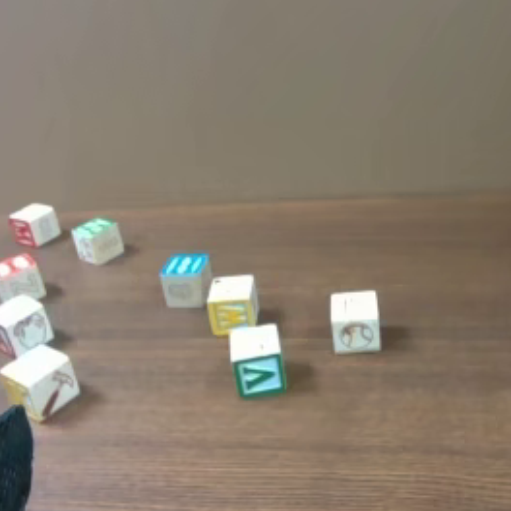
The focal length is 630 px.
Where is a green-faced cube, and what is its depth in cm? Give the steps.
Location: (256, 360)
Edge pixels: (251, 327), (263, 396)
Apparent size = sqrt((263 - 251)^2 + (396 - 327)^2) = 70 px
Real size ≈ 4.1 cm
Distance = focal length * real size / apparent size = 630 * 4.1 / 70 = 36.9 cm
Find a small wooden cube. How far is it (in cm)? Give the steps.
Location: (37, 376)
Edge pixels: (10, 401), (71, 365)
Apparent size = sqrt((71 - 10)^2 + (401 - 365)^2) = 71 px
Real size ≈ 4.1 cm
Distance = focal length * real size / apparent size = 630 * 4.1 / 71 = 36.4 cm
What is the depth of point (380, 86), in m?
0.581
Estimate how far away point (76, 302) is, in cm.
49.5
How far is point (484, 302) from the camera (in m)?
0.443
